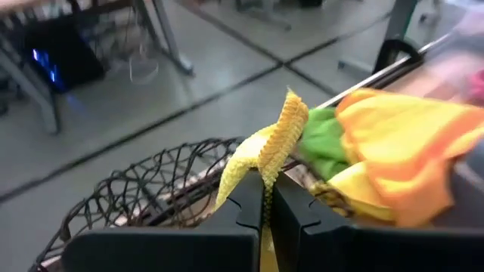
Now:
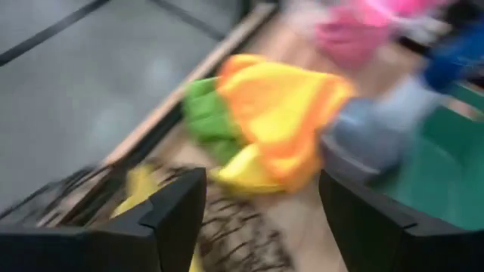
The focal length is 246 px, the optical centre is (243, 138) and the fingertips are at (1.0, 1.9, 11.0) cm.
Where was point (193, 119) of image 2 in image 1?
[307, 137]
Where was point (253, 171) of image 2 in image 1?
[358, 187]
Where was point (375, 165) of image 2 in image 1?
out of view
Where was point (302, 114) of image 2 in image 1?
[428, 139]
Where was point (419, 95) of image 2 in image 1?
out of view
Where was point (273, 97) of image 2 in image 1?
[393, 123]
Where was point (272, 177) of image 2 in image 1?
[379, 197]
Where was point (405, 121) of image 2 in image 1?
out of view
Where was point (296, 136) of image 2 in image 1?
[417, 161]
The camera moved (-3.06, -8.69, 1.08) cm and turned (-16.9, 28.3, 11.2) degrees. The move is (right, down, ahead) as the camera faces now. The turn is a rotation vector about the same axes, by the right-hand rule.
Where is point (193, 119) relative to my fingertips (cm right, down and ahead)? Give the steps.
Same point in image 1: (307, 137)
Lens distortion: small
Corrected for the turn = (307, 137) rotated by (16.9, -28.3, -11.2) degrees = (174, 60)
Parallax in y = 60 − 119 = -59 px
Pixels from centre = 60 − 138 = -78 px
Depth = (focal length × move down − pixels from centre × move ahead) ÷ parallax = (246 × (-8.69) − (-78) × 1.08) ÷ (-59) = (-2137.74 − (-84.24)) ÷ (-59) = -2053.5 ÷ (-59) = 34.8 cm
Right of the camera = (x − centre x) × depth ÷ focal length = (193 − 243) × 34.8 ÷ 246 = -7.1 cm
Down from the camera = (y − centre y) × depth ÷ focal length = (119 − 138) × 34.8 ÷ 246 = -2.7 cm
From the fingertips = (right, down, depth) − fingertips = (-7.1, -2.7, 34.8) − (1.0, 1.9, 11.0) = (-8.1, -4.6, 23.8) cm
Is that point where the fingertips would close? no
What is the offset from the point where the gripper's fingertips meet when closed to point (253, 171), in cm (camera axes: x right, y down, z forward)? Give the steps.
Same point in image 1: (358, 187)
Lens distortion: small
Corrected for the turn = (358, 187) rotated by (16.9, -28.3, -11.2) degrees = (228, 102)
Parallax in y = 102 − 171 = -69 px
Pixels from centre = 102 − 138 = -36 px
Depth = (focal length × move down − pixels from centre × move ahead) ÷ parallax = (246 × (-8.69) − (-36) × 1.08) ÷ (-69) = (-2137.74 − (-38.88)) ÷ (-69) = -2098.86 ÷ (-69) = 30.4 cm
Right of the camera = (x − centre x) × depth ÷ focal length = (253 − 243) × 30.4 ÷ 246 = 1.2 cm
Down from the camera = (y − centre y) × depth ÷ focal length = (171 − 138) × 30.4 ÷ 246 = 4.1 cm
From the fingertips = (right, down, depth) − fingertips = (1.2, 4.1, 30.4) − (1.0, 1.9, 11.0) = (0.2, 2.2, 19.4) cm
Is that point where the fingertips would close? no
